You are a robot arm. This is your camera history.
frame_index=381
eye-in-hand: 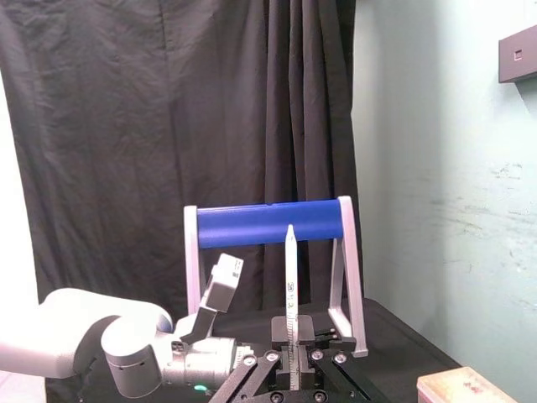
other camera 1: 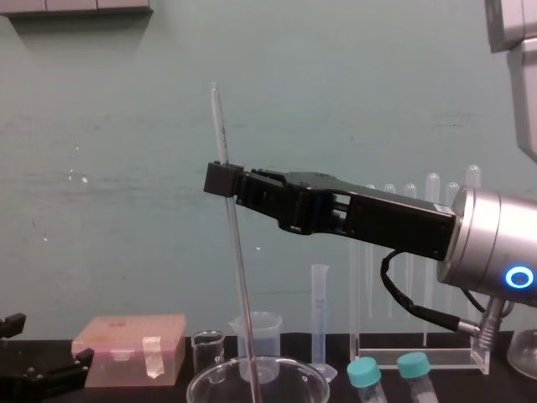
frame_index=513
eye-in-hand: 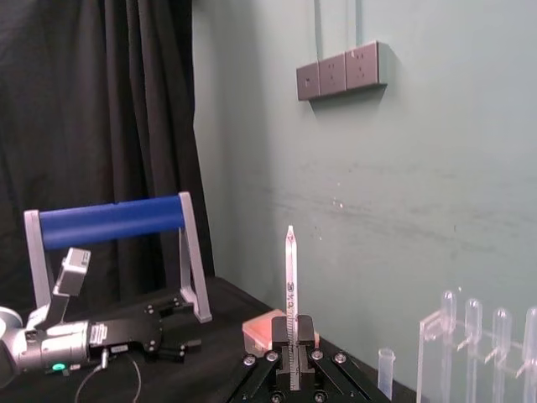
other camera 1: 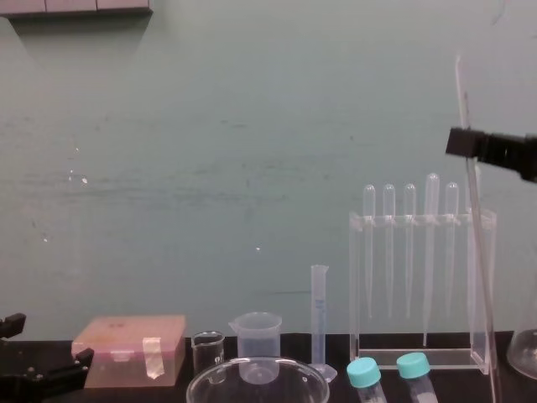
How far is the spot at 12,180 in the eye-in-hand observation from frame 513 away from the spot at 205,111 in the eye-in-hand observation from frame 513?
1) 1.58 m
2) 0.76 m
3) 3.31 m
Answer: 2)
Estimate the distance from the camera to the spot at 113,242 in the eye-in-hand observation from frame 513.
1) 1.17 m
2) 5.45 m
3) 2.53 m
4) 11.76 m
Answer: 1)
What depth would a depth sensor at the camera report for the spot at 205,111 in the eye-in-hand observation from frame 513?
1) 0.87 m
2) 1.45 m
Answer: 2)
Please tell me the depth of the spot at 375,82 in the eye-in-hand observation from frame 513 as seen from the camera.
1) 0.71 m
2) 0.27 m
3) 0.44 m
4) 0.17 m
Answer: 1)
